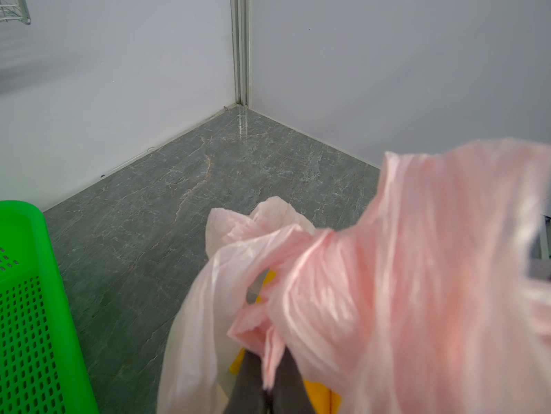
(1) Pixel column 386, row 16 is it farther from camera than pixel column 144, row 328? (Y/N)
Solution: Y.
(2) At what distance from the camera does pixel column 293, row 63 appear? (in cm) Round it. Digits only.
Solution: 56
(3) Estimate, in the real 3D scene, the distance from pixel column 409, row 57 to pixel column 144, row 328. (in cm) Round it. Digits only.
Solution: 60
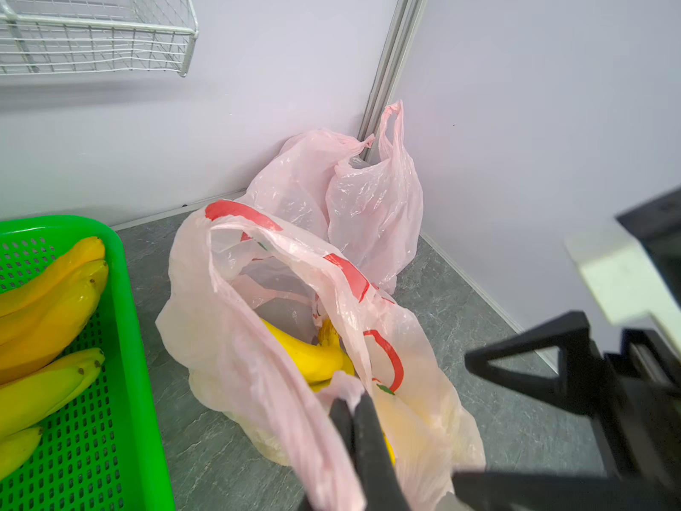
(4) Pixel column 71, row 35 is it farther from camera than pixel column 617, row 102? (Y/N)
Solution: N.
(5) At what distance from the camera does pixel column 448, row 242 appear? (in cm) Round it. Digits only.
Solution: 64
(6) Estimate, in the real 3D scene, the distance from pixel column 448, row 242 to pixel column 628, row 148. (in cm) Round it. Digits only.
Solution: 32
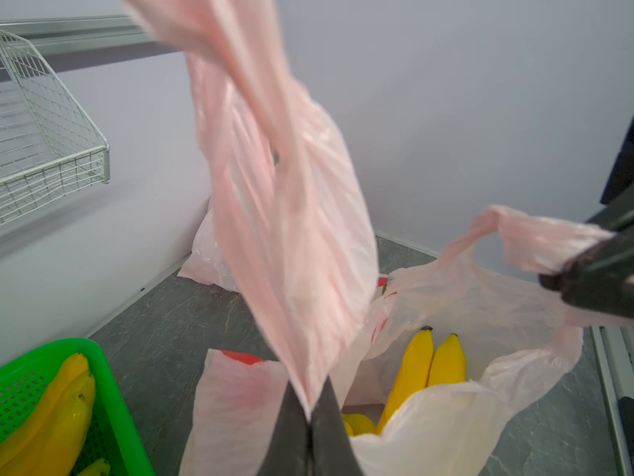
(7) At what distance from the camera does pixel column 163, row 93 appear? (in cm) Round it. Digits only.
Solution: 45
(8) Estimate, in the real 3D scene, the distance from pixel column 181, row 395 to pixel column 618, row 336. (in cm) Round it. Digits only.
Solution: 70
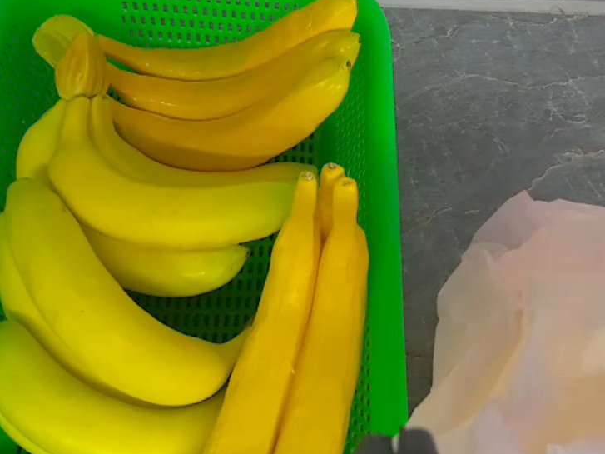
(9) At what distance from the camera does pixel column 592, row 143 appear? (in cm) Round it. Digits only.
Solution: 47
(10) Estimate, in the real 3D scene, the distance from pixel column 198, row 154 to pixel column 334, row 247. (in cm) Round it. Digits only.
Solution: 14
